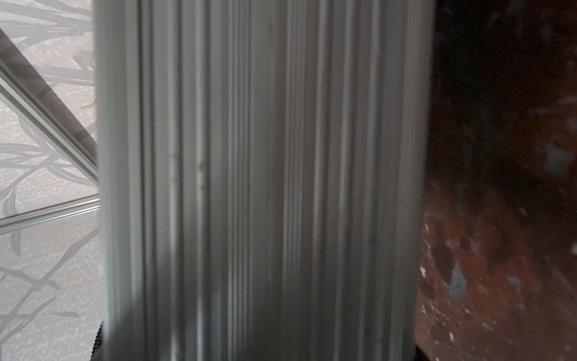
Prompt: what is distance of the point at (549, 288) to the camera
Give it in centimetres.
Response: 10.5 cm

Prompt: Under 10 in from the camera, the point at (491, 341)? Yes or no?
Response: yes

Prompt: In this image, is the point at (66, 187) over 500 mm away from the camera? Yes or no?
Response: yes

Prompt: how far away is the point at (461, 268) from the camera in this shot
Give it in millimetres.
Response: 143 mm

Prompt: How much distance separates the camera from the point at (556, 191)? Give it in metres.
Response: 0.093 m

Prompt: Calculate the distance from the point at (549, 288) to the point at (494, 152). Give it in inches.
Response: 1.4 in

